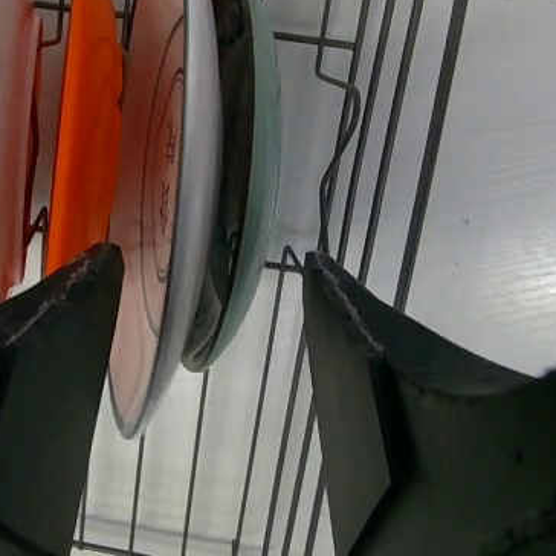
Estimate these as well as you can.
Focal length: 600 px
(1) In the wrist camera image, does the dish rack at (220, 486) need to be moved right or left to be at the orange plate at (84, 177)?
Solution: Left.
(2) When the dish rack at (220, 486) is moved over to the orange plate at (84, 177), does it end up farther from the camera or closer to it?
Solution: Closer.
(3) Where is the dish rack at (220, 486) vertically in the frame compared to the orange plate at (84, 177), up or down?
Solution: Down.
